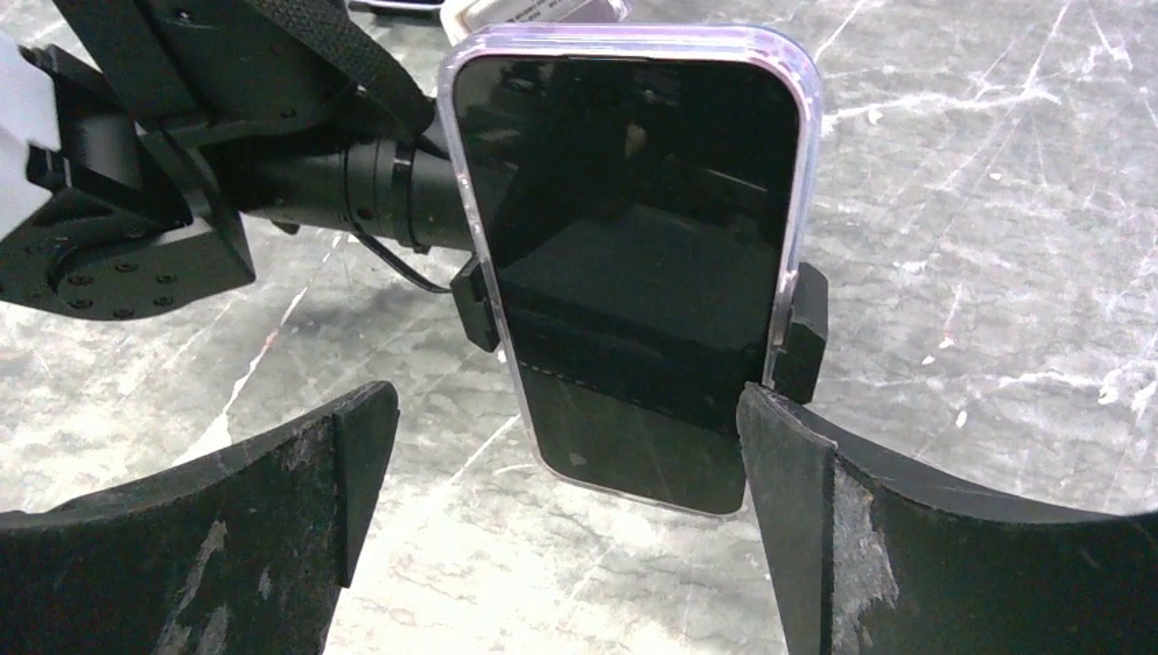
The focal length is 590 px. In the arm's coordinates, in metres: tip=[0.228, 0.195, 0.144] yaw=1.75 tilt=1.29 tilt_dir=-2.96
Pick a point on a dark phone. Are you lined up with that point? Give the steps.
Dark phone: pixel (628, 232)
Going straight down, the gripper lands at: (575, 445)
Error right in the image ≈ 0.015 m
Error up in the image ≈ 0.032 m
Image right, in the arm's axes = (cos(yaw), sin(yaw)) = (cos(1.75), sin(1.75)) = (-0.178, 0.984)
Image up, in the arm's axes = (-sin(yaw), cos(yaw)) = (-0.984, -0.178)
Move = error right * image right + error up * image up = 0.015 * (-0.178, 0.984) + 0.032 * (-0.984, -0.178) = (-0.034, 0.009) m
Goal = tip + move = (0.228, 0.195) + (-0.034, 0.009) = (0.194, 0.204) m
Distance to move = sqrt((-0.034)^2 + 0.009^2) = 0.035 m
Lined up (within 0.02 m)? 0.035 >= 0.02, so no
